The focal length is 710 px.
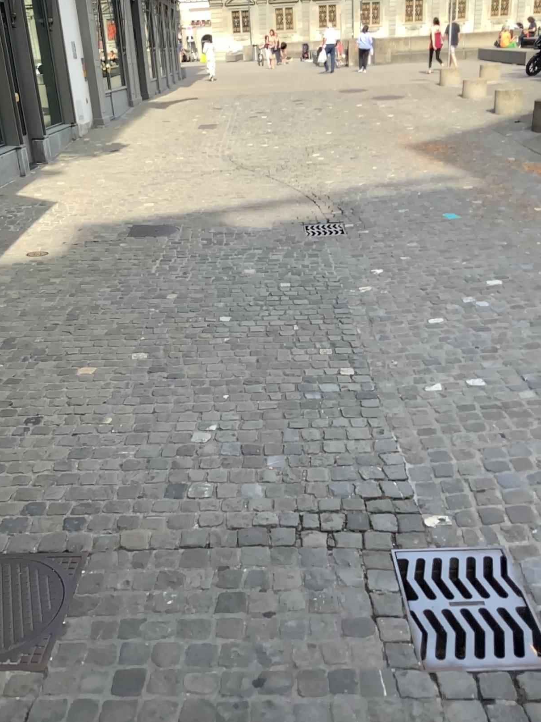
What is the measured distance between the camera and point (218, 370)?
375cm

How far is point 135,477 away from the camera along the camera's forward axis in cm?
284

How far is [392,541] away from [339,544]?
0.19 m

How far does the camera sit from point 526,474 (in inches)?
109

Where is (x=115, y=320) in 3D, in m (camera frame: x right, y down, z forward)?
(-0.98, -0.26, 4.46)

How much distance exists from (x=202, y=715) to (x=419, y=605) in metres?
0.76

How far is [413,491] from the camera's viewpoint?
2.72m

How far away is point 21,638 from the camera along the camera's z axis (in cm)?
207

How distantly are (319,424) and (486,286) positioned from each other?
83.6 inches

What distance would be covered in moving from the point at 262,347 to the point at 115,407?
994 mm

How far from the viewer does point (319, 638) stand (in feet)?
6.71

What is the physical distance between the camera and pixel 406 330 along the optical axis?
4187mm

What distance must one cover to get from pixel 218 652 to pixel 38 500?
3.50 ft

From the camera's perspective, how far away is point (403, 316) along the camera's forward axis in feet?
14.4

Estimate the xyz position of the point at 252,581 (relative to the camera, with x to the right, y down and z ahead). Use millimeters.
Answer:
(-58, 709, 2282)

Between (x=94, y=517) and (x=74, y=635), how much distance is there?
22.9 inches

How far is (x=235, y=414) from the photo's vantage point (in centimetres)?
330

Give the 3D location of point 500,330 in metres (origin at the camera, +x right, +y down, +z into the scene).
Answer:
(1.31, -0.18, 4.06)
